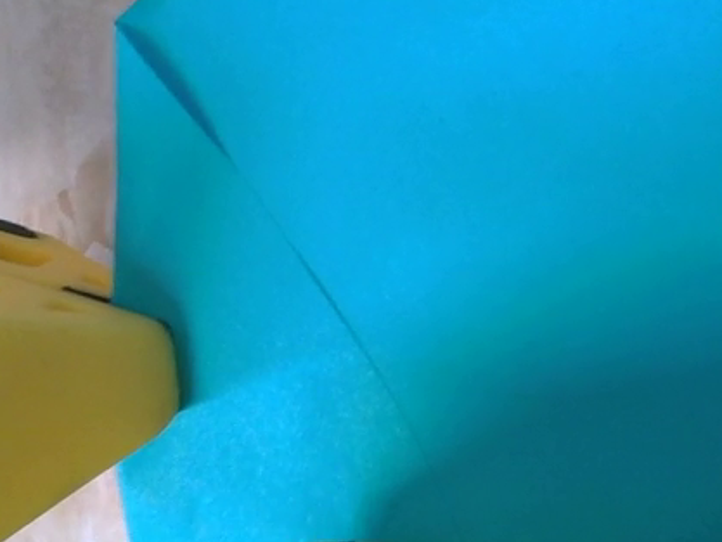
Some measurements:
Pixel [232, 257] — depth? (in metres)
about 0.115 m
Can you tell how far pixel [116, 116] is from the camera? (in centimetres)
about 15.2 cm
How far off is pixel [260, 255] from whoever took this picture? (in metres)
about 0.108 m
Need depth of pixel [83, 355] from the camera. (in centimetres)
about 8.9 cm
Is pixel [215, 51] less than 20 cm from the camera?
yes
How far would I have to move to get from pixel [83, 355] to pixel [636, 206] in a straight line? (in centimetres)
about 6.9 cm
